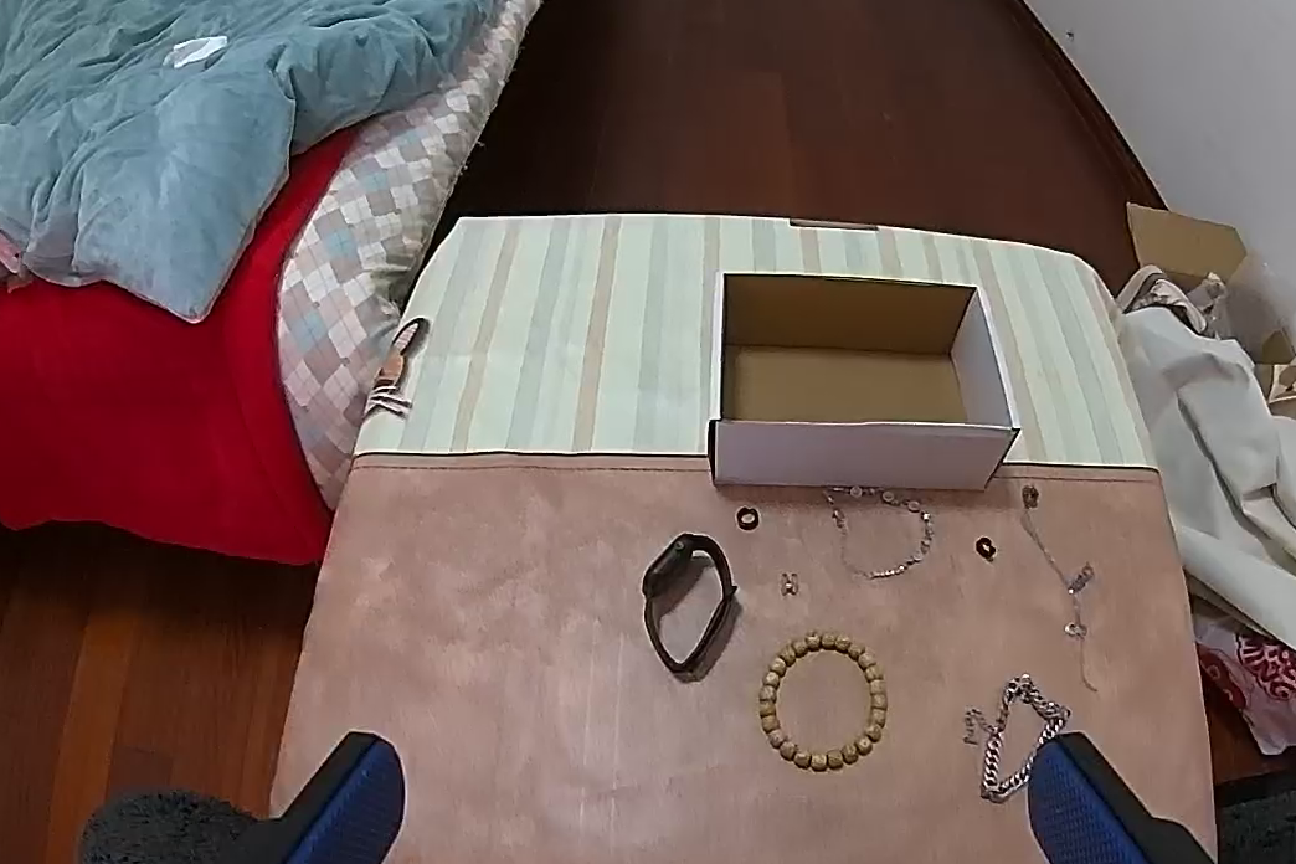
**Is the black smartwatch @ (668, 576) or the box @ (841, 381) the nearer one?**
black smartwatch

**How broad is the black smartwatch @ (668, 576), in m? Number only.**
0.053

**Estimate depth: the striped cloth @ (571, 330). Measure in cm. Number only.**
54.7

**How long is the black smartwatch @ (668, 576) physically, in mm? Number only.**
83

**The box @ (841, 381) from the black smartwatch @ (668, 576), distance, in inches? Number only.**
7.5

